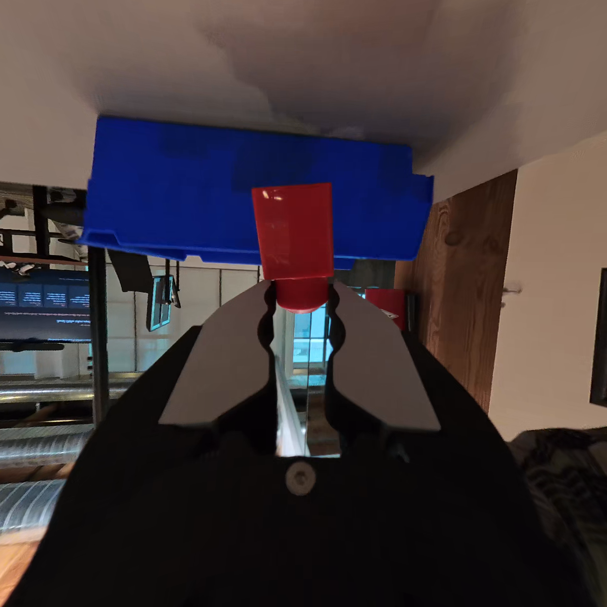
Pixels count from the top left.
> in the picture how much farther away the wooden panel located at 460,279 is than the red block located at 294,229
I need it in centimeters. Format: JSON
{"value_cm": 43}
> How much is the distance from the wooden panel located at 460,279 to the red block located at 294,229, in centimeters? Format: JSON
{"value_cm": 55}
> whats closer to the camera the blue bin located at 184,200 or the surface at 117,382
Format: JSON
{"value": "blue bin located at 184,200"}
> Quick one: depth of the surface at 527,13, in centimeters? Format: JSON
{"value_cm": 11}
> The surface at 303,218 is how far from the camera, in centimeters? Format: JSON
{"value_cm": 11}
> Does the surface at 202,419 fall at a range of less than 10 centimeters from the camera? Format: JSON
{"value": true}
